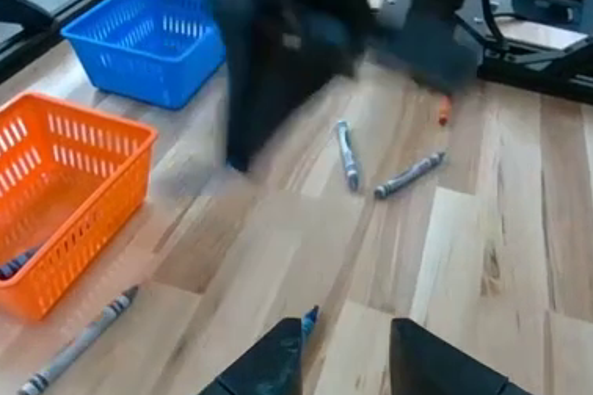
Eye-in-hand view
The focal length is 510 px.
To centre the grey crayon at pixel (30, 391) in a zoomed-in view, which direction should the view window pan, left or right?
left
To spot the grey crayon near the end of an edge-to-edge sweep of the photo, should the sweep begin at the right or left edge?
right
